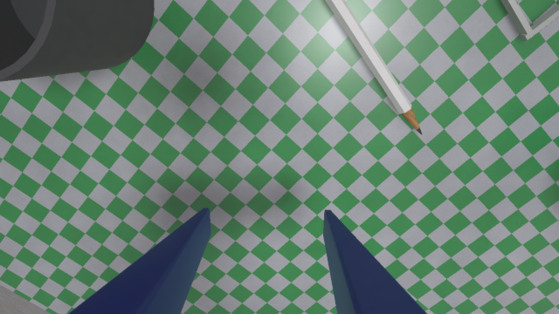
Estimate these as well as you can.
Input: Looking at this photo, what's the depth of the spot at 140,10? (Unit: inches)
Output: 6.8
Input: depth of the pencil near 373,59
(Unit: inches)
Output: 7.5
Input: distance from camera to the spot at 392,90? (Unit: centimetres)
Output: 19.6
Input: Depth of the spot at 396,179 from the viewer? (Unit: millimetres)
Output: 228
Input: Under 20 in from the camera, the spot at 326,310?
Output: Yes
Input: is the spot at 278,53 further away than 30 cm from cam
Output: No
